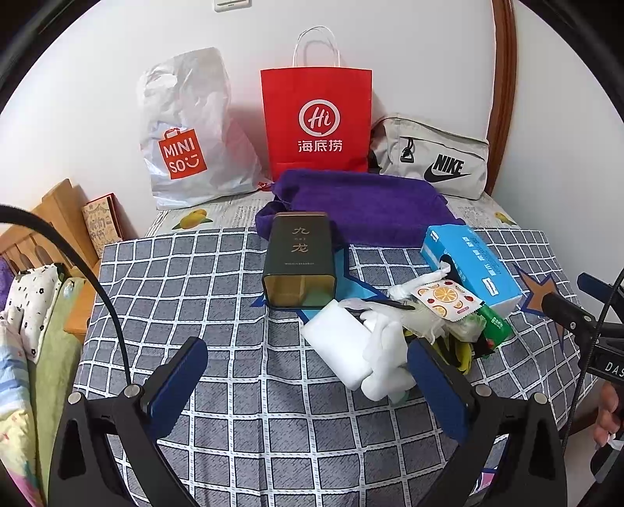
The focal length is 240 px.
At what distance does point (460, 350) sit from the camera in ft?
0.68

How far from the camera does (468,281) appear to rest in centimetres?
24.6

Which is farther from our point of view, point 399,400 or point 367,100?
point 367,100

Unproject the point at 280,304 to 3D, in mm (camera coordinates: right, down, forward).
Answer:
(-33, 41, 290)

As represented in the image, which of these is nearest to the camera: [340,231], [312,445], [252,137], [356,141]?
[312,445]

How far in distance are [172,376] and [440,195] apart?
0.53m

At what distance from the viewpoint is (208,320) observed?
0.28 metres

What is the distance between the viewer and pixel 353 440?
7.06 inches

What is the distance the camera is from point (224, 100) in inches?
13.17

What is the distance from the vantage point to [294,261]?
260 mm

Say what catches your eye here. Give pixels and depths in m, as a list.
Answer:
- purple towel (363, 204): 0.458 m
- checked cloth (187, 280): 0.321 m
- dark tin (299, 258): 0.263 m
- white foam block (336, 343): 0.210 m
- blue tissue pack (472, 265): 0.259 m

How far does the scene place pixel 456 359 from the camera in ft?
0.67

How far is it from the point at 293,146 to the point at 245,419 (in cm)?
50.2

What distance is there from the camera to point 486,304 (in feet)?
0.71

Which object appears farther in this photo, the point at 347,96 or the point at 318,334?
the point at 347,96

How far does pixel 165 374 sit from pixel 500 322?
0.967 ft

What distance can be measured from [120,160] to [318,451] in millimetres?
836

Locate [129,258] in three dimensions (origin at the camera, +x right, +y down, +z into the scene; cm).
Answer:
(-32.2, -2.3, 34.5)
